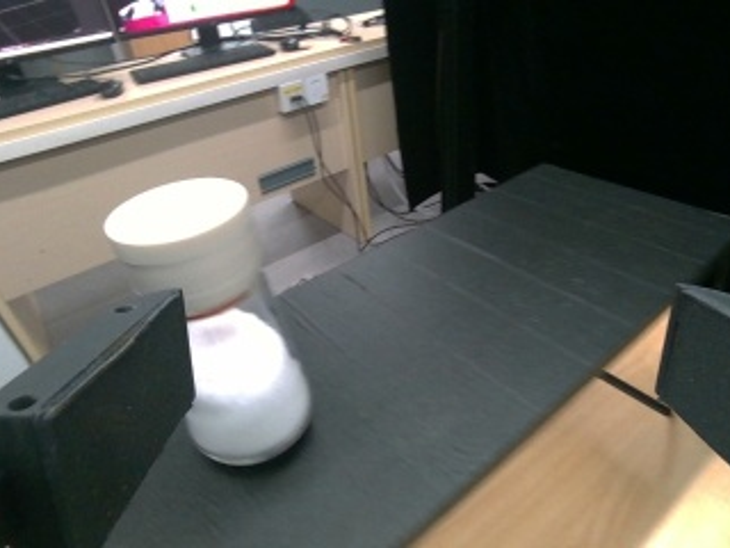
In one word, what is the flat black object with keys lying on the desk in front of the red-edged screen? Keyboard
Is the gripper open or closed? Wide open
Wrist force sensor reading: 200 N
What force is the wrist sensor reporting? The wrist sensor is reporting a force of 200 N.
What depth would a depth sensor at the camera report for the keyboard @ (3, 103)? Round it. roughly 142 cm
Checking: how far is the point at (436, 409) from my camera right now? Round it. roughly 27 cm
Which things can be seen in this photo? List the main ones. Jar, gripper jaws, black-covered table, desk, monitors, keyboards, cables, dark curtain
